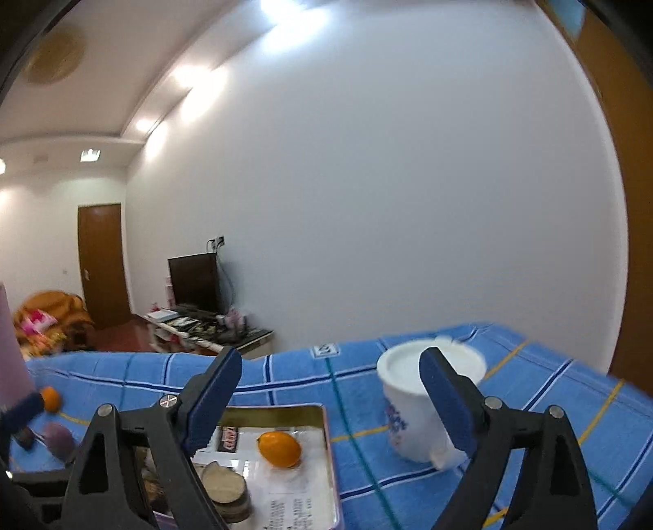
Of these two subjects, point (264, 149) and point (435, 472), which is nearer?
point (435, 472)

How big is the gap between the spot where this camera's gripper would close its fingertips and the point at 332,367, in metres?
0.184

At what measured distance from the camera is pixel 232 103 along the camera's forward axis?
149.6 cm

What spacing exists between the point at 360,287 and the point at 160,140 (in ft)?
9.894

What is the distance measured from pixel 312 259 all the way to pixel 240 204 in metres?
0.684

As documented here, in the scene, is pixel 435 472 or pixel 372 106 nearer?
pixel 435 472

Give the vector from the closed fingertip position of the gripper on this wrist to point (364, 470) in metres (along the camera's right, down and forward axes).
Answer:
(0.031, 0.139, 0.054)

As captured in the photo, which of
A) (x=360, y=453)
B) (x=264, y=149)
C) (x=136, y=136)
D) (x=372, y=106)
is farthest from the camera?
(x=136, y=136)

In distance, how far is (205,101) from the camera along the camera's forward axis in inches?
65.91

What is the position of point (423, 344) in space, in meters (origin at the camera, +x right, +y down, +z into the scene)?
(0.095, 0.065, 0.239)

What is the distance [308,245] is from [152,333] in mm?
1947

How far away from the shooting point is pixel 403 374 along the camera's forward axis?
194 mm

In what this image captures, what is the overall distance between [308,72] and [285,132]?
0.446m

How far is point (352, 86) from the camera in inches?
40.77

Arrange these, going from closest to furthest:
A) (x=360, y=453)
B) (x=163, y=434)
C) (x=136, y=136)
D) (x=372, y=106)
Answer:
(x=163, y=434) → (x=360, y=453) → (x=372, y=106) → (x=136, y=136)

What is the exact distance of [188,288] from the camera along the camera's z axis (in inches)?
72.09

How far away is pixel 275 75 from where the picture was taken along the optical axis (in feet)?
4.136

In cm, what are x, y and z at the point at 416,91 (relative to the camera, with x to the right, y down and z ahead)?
(41.1, -89.9, 88.4)

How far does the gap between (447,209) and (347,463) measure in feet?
3.348

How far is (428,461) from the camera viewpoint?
0.179 meters

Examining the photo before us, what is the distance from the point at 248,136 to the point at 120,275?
140.20 inches

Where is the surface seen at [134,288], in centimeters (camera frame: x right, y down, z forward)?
(-315.0, 11.8, 314.1)

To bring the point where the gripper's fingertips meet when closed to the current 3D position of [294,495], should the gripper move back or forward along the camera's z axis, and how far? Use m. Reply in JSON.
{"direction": "forward", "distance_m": 0.026}

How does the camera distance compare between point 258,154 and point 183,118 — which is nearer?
point 258,154

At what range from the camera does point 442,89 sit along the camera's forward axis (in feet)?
2.682

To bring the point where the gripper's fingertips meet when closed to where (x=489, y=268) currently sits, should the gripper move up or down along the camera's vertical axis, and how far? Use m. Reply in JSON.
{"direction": "up", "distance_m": 0.090}

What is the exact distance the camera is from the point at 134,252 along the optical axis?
2948 mm
